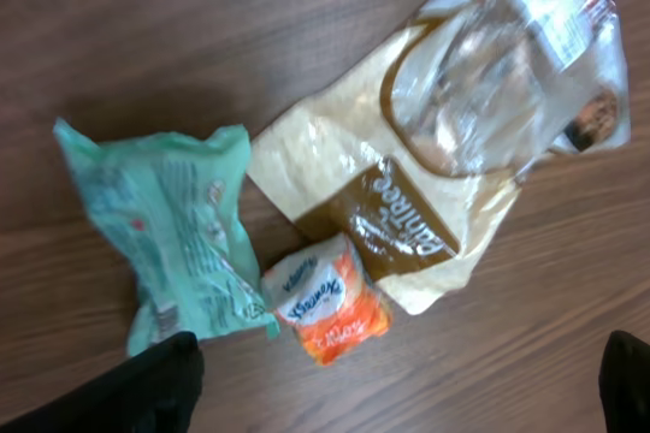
Grasp planning: width of the orange pack at 325,301? About 4.8 centimetres
As seen in the photo, which lies farther from the camera: the orange pack at 325,301 or the small teal pack at 157,181? The orange pack
